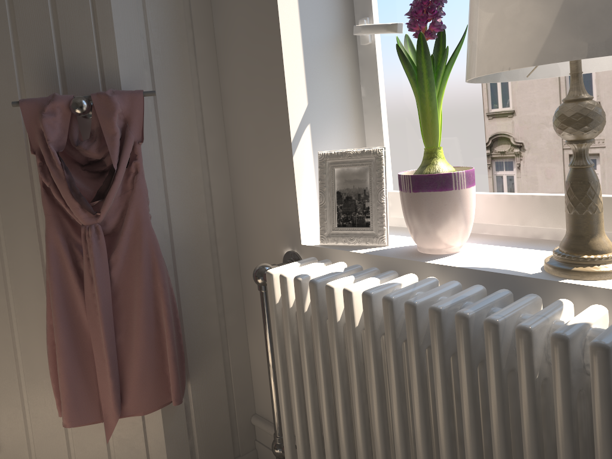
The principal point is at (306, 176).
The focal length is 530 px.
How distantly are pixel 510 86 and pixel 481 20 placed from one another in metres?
0.34

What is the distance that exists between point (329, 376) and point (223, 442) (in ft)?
2.08

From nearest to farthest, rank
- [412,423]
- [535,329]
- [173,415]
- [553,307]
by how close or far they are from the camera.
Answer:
[535,329] < [553,307] < [412,423] < [173,415]

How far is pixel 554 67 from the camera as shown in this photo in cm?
101

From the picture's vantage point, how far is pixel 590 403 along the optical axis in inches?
28.6

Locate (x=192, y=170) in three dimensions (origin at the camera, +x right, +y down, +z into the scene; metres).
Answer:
(-0.31, -0.02, 1.43)

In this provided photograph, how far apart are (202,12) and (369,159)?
2.10ft

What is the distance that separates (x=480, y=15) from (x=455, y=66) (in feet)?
1.28

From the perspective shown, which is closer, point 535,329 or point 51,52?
point 535,329

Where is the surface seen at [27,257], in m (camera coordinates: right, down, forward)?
(-0.72, 0.21, 1.36)

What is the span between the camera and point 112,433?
1311mm

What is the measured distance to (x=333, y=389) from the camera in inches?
47.5

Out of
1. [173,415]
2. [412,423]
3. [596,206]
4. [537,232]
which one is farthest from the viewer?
[173,415]

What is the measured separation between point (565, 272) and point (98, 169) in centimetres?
105

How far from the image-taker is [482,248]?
108 centimetres

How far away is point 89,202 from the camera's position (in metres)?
1.29

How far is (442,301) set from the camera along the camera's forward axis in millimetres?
834

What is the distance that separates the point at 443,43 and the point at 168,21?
0.71 meters

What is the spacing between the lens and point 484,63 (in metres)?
0.80

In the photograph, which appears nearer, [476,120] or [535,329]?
[535,329]

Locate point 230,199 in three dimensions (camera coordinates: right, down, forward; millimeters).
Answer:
(-215, 66, 1508)

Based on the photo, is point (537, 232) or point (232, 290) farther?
point (232, 290)

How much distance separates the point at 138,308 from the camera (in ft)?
4.30
